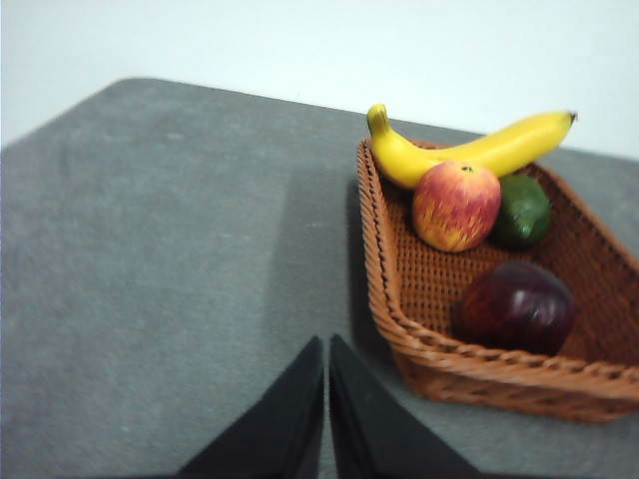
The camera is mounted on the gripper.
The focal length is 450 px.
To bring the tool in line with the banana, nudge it right.
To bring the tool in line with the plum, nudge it right.
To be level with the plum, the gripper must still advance 12 cm.
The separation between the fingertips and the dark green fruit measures 31 cm.
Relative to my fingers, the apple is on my right.
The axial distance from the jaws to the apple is 23 cm.
